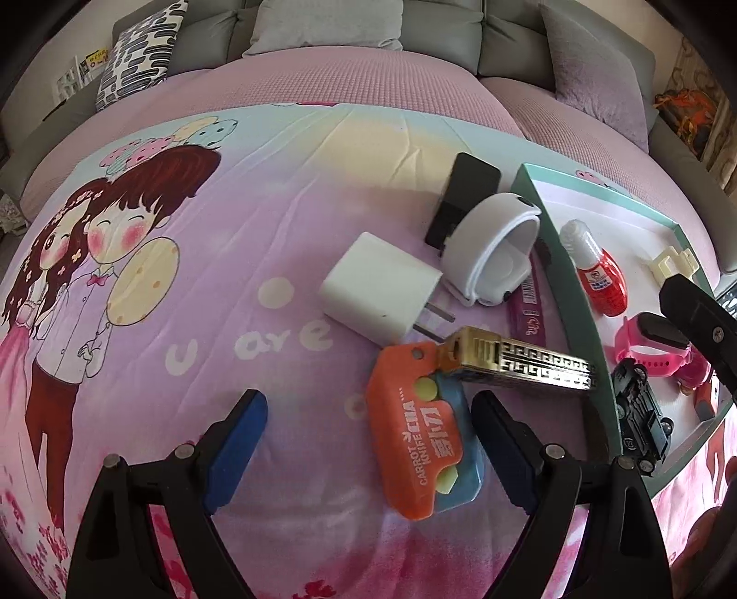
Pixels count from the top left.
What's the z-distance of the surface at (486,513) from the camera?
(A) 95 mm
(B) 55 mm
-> A
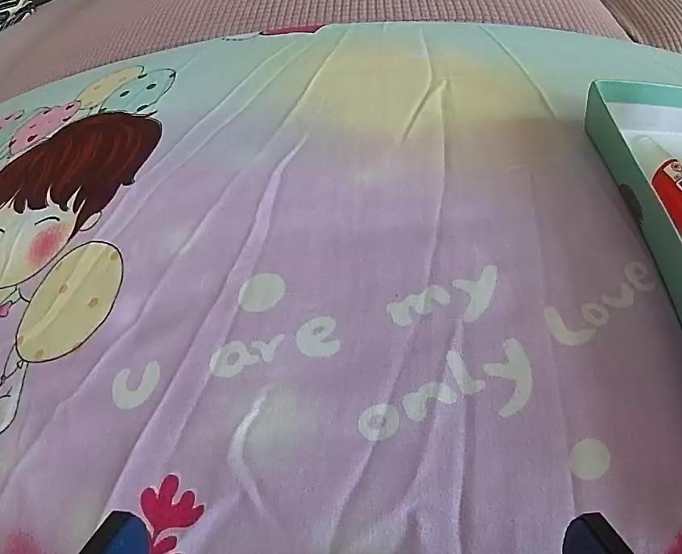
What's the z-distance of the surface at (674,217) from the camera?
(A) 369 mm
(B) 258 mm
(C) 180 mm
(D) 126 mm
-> C
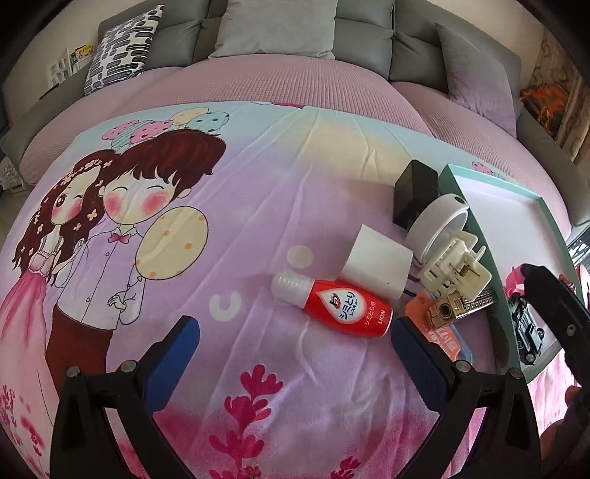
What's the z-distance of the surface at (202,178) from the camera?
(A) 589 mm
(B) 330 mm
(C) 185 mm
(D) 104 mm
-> C
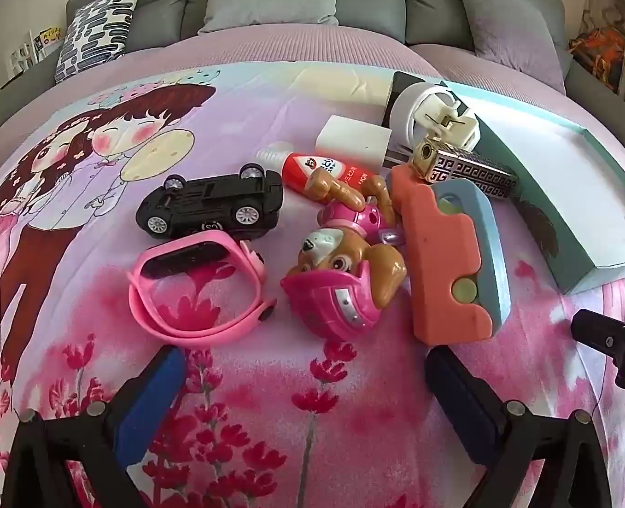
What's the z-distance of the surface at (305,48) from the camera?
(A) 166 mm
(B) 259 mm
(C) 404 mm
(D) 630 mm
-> C
